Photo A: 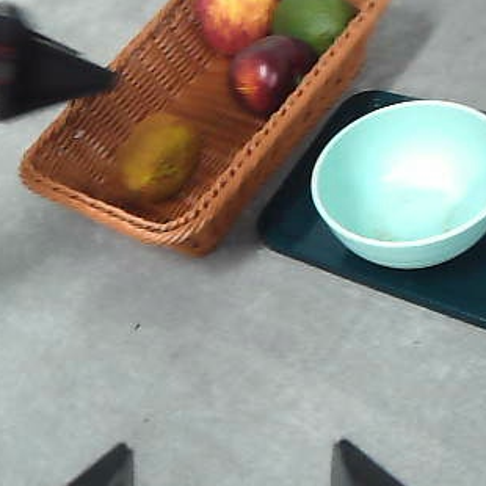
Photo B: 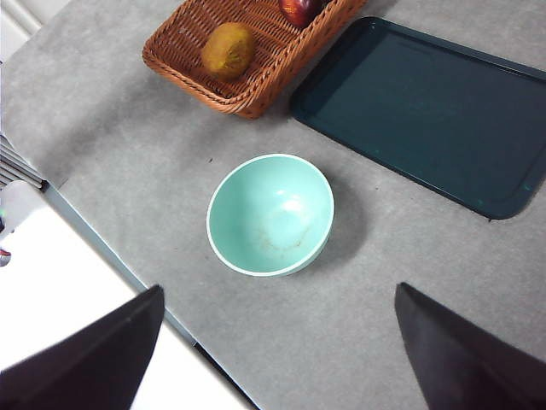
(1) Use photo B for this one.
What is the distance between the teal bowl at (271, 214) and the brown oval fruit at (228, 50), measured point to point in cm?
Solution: 20.2 centimetres.
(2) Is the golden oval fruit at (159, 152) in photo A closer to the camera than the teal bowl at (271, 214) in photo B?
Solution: No.
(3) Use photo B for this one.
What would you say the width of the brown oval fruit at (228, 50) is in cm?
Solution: 5.6 centimetres.
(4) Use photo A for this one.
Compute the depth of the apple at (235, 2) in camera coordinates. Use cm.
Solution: 57.5 centimetres.
